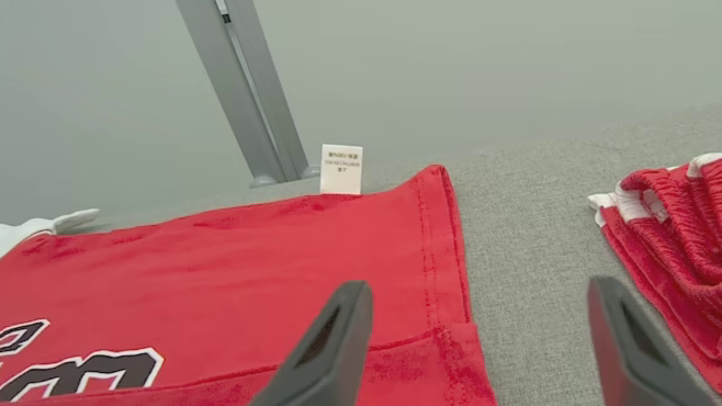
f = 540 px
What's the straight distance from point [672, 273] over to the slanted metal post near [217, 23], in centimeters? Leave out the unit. 56.7
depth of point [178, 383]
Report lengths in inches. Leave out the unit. 9.7
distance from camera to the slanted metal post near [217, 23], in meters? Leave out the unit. 0.654
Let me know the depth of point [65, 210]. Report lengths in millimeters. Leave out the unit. 792
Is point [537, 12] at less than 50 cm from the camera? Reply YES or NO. NO.
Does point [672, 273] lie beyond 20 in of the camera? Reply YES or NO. NO.
